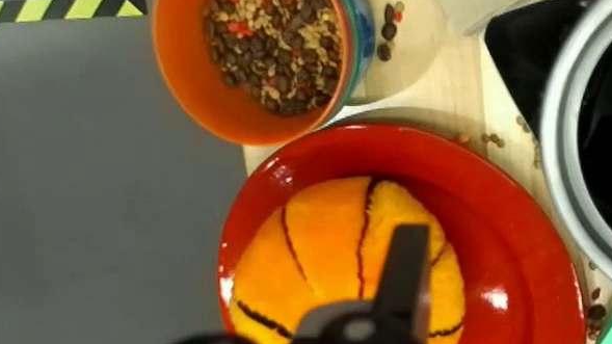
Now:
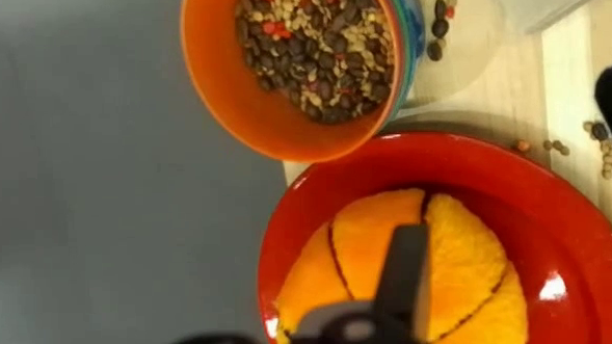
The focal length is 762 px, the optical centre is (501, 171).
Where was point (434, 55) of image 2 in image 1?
[384, 56]
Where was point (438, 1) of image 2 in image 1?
[388, 7]
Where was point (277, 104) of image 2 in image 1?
[240, 97]
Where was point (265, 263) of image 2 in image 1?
[225, 250]
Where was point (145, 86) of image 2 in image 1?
[122, 120]
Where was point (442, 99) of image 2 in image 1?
[390, 96]
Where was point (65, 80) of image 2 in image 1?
[43, 114]
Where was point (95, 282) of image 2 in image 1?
[62, 316]
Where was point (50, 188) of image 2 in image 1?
[21, 221]
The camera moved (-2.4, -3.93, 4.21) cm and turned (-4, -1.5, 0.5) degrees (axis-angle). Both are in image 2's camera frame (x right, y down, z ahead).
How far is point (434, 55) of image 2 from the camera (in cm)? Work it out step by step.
In image 1: (384, 56)
Lens distortion: small
Without the rotation = (384, 56) rotated by (4, 1.5, -0.5) degrees = (402, 2)
Shift in y = 2 − 55 = -53 px
Pixels from centre = 2 − 171 = -169 px
Depth = (focal length × move down − pixels from centre × move ahead) / shift = (762 × (-3.93) − (-169) × 4.21) / (-53) = (-2994.66 − (-711.49)) / (-53) = -2283.17 / (-53) = 43.1 cm
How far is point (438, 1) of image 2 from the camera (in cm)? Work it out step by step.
In image 1: (388, 7)
Lens distortion: small
Without the rotation = (388, 7) rotated by (4, 1.5, -0.5) degrees = (405, -48)
Shift in y = -48 − 1 = -49 px
Pixels from centre = -48 − 171 = -219 px
Depth = (focal length × move down − pixels from centre × move ahead) / shift = (762 × (-3.93) − (-219) × 4.21) / (-49) = (-2994.66 − (-921.99)) / (-49) = -2072.67 / (-49) = 42.3 cm
